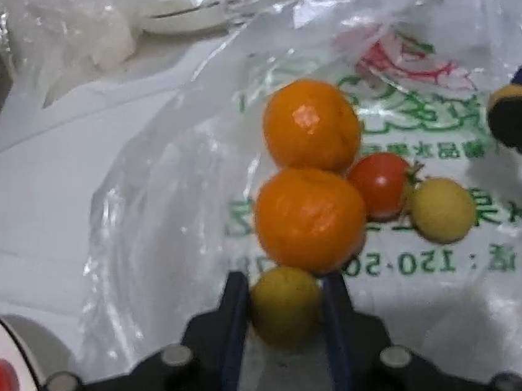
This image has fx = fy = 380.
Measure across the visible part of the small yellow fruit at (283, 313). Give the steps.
Actual size ≈ 2.6 cm
Opposite edges: (281, 348), (288, 267)
Size in pixels = √((288 − 281)² + (348 − 267)²) = 81 px
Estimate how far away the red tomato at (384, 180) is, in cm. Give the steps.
Actual size ≈ 2.6 cm
Opposite edges: (371, 154), (401, 212)
Size in pixels = √((401 − 371)² + (212 − 154)²) = 65 px
Depth = focal length × actual size / size in pixels = 380 × 2.6 / 65 = 15.2 cm
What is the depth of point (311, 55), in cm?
18.8
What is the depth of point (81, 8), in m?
0.238
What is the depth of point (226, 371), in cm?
7.8
